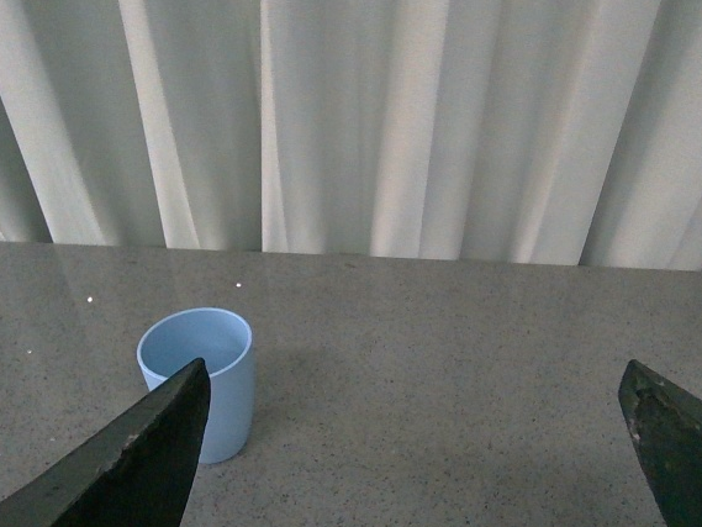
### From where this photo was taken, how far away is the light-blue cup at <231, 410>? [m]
0.354 m

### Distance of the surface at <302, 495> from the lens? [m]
0.360 m

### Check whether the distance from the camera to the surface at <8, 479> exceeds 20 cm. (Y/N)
Y

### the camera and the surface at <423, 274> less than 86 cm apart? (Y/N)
Y

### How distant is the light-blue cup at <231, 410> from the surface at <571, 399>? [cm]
30.5 cm

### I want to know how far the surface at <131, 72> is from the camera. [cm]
57.5 cm

